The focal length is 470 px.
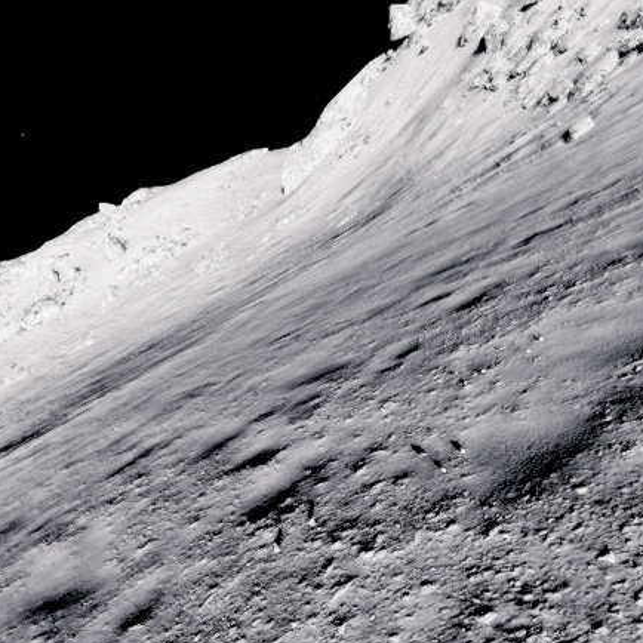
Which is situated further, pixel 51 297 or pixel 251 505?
pixel 51 297

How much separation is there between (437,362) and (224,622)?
136 inches

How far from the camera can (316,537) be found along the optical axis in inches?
130

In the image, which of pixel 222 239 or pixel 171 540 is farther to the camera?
pixel 222 239

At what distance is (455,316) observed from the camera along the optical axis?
6530 millimetres

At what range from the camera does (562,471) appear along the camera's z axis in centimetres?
289

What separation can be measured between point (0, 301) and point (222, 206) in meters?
33.3

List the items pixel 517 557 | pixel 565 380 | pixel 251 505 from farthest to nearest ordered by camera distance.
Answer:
pixel 251 505, pixel 565 380, pixel 517 557

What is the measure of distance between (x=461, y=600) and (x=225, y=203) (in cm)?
5739

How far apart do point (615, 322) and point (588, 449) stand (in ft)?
6.08

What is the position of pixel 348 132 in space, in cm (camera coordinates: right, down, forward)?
(233, -1760, 4797)

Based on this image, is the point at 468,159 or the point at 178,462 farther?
the point at 468,159

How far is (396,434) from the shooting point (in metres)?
4.24

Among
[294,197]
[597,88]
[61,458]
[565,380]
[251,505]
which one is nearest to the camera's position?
[565,380]

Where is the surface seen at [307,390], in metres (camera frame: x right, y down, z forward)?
(-0.21, 0.96, 6.41)

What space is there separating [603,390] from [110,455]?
7810 mm

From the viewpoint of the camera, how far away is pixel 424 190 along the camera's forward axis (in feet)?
77.7

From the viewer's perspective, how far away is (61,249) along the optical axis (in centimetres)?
6510

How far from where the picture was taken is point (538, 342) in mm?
4689

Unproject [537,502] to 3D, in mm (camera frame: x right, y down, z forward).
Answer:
(1227, 1052, 2733)

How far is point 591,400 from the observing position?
11.4 feet

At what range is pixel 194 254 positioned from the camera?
160 feet

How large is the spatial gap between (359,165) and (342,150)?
5.94m
